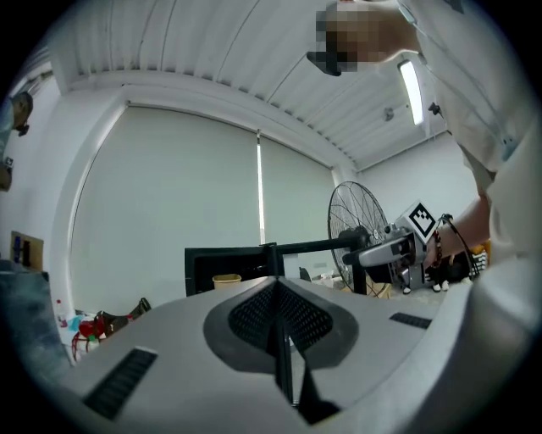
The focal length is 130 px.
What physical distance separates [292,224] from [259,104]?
62.19 inches

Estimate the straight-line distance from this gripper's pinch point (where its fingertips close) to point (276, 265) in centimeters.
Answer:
44.3

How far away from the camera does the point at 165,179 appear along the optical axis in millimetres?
871

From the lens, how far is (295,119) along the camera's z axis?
5.434 feet

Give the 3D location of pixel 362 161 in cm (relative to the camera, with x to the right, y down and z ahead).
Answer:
(211.8, -128.2, 251.3)

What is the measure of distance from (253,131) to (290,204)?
1.092m

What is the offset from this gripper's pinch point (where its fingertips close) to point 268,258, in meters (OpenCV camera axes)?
(-0.022, 0.139, 0.454)

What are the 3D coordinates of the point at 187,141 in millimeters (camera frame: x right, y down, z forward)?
(-843, -748, 1035)

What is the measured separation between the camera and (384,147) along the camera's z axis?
2041mm

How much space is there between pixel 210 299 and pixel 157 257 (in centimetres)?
107.0

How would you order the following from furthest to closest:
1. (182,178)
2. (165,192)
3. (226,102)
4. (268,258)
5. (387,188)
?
(387,188), (226,102), (182,178), (165,192), (268,258)

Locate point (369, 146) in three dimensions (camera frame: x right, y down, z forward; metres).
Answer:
(2.029, -1.450, 2.081)

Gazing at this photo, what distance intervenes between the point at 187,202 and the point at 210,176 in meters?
0.321

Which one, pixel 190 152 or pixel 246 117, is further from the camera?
pixel 246 117

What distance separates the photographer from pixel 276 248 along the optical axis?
54.3cm

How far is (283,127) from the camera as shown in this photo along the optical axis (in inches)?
62.76

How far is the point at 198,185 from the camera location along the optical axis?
3.355 ft

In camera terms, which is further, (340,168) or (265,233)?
(340,168)

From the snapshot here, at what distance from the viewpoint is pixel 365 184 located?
2.622 meters

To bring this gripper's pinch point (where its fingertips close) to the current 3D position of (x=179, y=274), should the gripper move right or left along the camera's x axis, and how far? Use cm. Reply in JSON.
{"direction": "left", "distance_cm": 69.9}

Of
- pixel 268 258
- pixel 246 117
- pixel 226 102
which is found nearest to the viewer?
pixel 268 258

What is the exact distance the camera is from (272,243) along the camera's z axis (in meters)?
0.573

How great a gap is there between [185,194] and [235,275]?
0.817 m

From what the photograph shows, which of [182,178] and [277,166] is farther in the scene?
[277,166]

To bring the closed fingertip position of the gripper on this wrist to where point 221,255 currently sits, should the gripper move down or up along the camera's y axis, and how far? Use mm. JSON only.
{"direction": "down", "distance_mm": 102}

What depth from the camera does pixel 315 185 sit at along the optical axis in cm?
193.6

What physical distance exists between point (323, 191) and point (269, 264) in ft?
5.970
